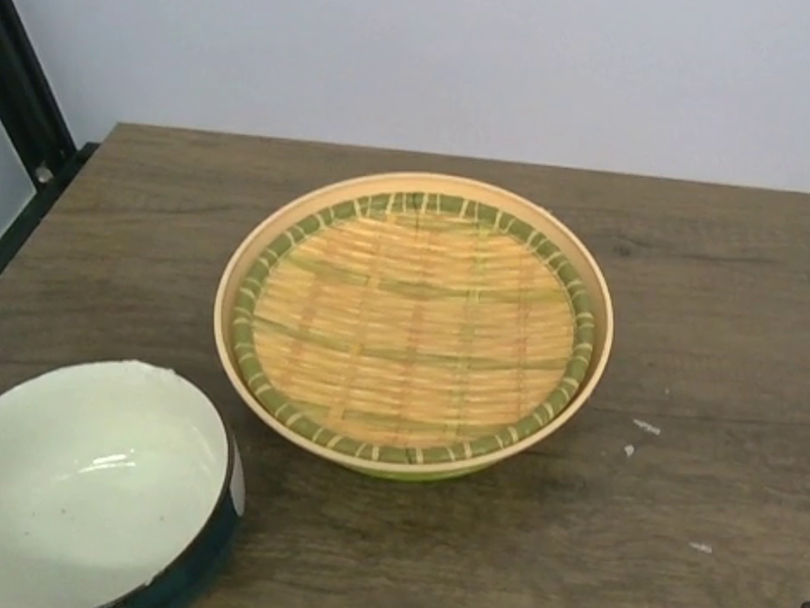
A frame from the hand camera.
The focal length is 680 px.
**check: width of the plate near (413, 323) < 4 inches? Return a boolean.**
false

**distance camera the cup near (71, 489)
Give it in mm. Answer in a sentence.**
From where the picture was taken, the cup near (71, 489) is about 297 millimeters away.

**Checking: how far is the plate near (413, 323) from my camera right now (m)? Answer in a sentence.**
The distance between the lens and the plate near (413, 323) is 0.352 meters.

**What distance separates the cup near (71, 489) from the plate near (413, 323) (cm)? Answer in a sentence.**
The segment joining the cup near (71, 489) and the plate near (413, 323) has a length of 17.6 centimeters.

